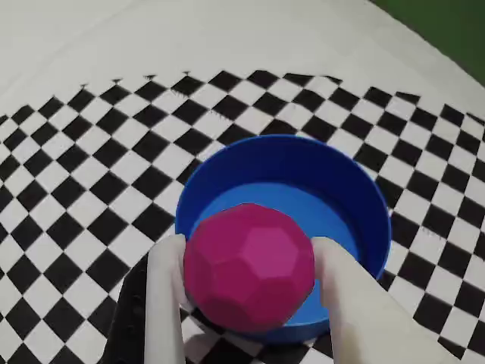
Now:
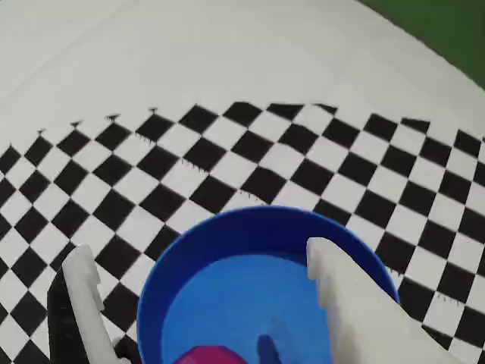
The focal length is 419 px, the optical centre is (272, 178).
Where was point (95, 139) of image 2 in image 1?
[135, 93]
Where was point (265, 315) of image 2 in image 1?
hidden
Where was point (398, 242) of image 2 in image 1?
[389, 184]
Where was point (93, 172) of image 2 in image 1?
[133, 117]
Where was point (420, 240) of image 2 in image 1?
[408, 185]
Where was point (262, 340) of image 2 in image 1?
hidden
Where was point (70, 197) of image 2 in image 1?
[111, 136]
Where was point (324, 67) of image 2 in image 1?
[332, 48]
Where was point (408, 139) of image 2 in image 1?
[400, 107]
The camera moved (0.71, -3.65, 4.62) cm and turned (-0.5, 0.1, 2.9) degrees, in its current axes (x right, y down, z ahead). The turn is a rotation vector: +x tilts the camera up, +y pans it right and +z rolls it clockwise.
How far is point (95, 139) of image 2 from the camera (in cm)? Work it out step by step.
Same point in image 1: (135, 93)
Lens distortion: too large to triangulate
Depth by eye ≈ 24.6 cm
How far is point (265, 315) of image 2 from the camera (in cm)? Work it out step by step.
Same point in image 1: hidden, so can't triangulate
Depth by eye ≈ 18.4 cm
